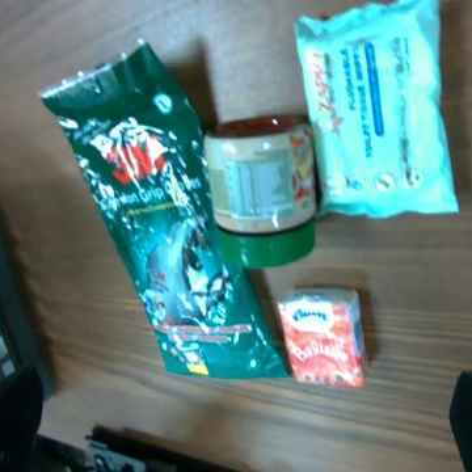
Query: How far off is the teal packet @ column 369, row 50 from the fingertips in each gripper direction?
Result: 6.3 centimeters to the right, 6.7 centimeters up, 17.0 centimeters forward
